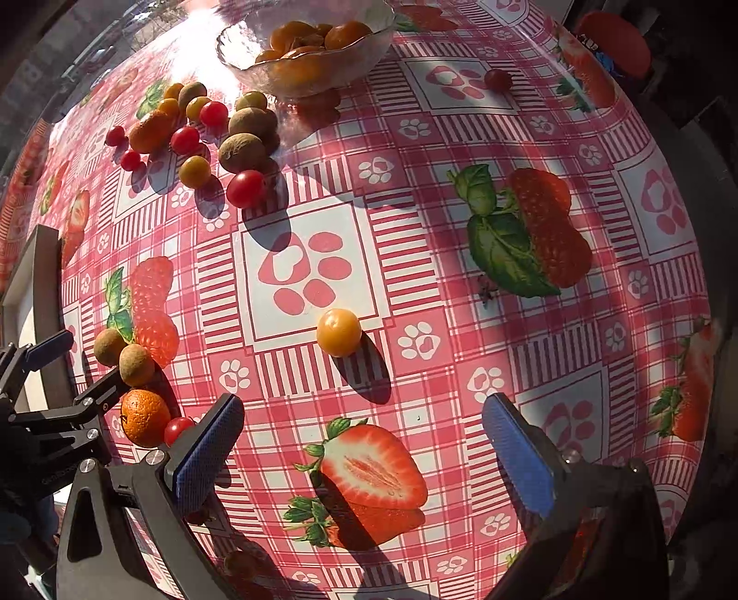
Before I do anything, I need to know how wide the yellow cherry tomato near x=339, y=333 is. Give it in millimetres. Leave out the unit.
20

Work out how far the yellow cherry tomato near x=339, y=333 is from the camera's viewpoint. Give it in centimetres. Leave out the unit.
12.1

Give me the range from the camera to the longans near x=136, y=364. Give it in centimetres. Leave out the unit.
12.7

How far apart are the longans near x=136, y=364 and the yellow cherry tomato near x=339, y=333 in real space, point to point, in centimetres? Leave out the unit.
12.6

